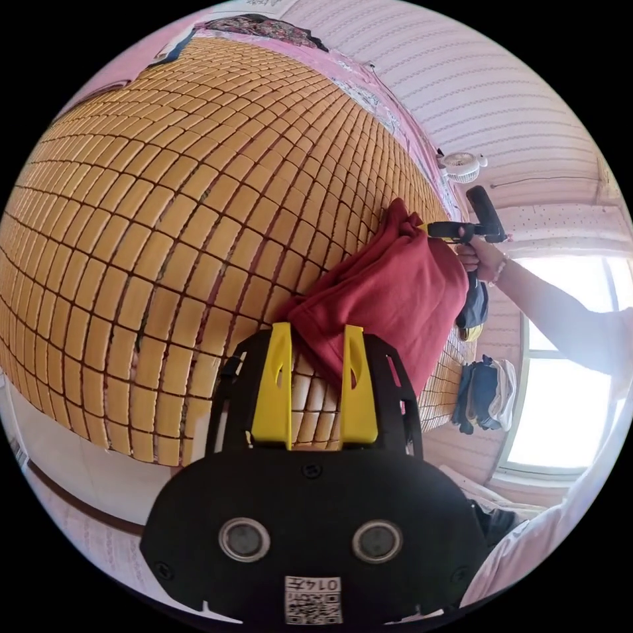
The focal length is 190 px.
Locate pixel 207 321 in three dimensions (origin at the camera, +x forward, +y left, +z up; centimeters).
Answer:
(14.1, 9.1, -0.3)

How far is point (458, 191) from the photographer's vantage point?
1023 mm

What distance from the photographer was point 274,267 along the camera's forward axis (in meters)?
0.18

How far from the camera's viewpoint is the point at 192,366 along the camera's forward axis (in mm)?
130

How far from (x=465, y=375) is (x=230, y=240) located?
933 mm

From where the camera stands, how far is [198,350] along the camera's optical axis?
0.441 feet

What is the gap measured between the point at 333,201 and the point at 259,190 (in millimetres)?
109

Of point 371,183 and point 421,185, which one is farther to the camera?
point 421,185

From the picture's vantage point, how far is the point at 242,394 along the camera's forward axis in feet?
0.23

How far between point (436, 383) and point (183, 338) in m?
0.57

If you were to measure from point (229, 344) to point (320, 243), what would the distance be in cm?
14.9

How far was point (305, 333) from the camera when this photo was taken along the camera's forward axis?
175mm

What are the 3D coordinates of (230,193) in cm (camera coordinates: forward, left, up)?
(14.7, 8.3, 11.9)

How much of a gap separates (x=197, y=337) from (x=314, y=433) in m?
0.17

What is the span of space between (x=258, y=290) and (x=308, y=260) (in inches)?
2.66

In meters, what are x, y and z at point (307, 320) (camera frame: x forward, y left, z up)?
(0.175, 0.009, -0.004)

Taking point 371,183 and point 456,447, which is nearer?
point 371,183

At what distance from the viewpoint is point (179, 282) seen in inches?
4.98

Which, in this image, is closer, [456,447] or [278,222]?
[278,222]

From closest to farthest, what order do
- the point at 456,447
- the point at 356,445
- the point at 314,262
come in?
the point at 356,445 < the point at 314,262 < the point at 456,447

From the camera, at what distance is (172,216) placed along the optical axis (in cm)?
11.8

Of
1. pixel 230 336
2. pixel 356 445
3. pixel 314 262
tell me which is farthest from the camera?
pixel 314 262

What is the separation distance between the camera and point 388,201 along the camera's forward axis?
0.33 m
